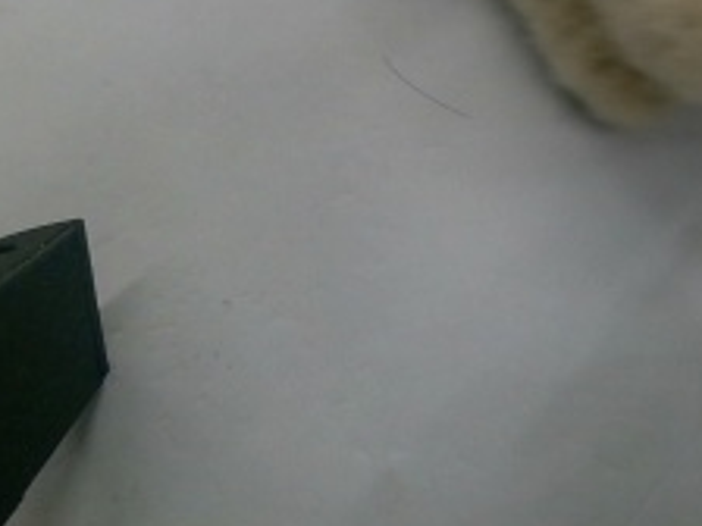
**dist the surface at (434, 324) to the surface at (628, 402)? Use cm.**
2.9 cm

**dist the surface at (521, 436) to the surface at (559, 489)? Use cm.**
0.8 cm

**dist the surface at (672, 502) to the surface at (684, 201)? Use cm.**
4.7 cm

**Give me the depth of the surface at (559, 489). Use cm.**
8.9 cm

